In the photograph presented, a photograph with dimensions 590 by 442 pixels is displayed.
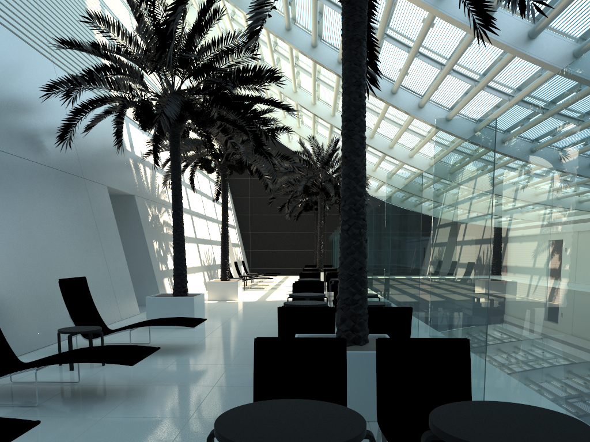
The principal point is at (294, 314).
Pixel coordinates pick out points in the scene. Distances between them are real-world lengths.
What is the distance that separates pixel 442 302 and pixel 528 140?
4.77ft

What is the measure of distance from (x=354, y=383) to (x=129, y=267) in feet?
38.2

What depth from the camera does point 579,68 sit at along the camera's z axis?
9.52 feet

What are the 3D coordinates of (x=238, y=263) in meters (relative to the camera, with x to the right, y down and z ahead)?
(-3.50, -3.19, 31.33)

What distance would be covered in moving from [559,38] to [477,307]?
8.33 metres

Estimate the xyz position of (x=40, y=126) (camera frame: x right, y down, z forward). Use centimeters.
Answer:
(-494, -364, 974)

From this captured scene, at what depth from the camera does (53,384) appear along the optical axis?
19.4 feet

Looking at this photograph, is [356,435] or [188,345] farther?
[188,345]

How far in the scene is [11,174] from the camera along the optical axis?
8.39 m

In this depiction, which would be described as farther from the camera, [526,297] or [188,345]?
[188,345]

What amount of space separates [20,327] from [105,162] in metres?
6.49

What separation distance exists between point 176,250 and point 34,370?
4685 millimetres

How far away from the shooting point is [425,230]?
22.5 feet

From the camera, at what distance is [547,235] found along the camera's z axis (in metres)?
3.29

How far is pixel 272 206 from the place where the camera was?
3479 cm

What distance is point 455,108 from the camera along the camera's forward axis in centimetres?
1475

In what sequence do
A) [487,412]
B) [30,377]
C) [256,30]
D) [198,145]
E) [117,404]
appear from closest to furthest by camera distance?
[487,412] < [117,404] < [30,377] < [256,30] < [198,145]

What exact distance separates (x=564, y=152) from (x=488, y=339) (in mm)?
1802

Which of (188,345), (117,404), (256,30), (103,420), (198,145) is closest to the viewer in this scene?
(103,420)

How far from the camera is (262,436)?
6.79 feet

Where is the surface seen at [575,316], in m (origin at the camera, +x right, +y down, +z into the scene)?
(1.64, 0.01, 2.94)

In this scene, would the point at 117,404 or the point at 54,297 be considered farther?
the point at 54,297

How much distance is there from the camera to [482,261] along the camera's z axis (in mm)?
4356
